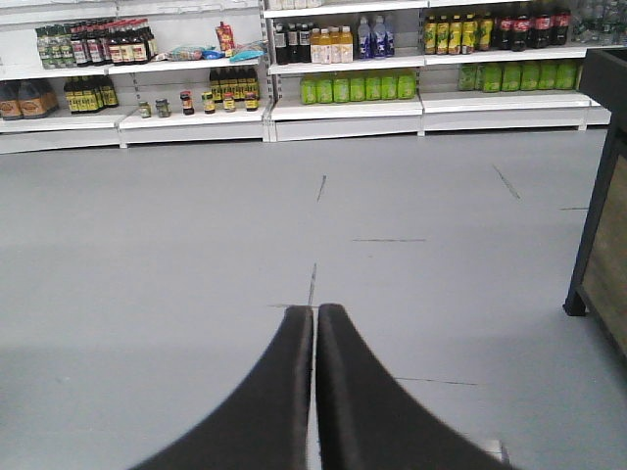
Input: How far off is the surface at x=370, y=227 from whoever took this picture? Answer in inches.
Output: 79 inches
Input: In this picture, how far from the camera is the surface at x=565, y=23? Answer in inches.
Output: 107 inches
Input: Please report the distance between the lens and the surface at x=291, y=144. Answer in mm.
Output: 2920 millimeters
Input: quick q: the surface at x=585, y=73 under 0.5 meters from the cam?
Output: No
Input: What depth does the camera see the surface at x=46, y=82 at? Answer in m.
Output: 3.27 meters
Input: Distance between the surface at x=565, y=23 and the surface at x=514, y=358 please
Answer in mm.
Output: 2203 millimeters
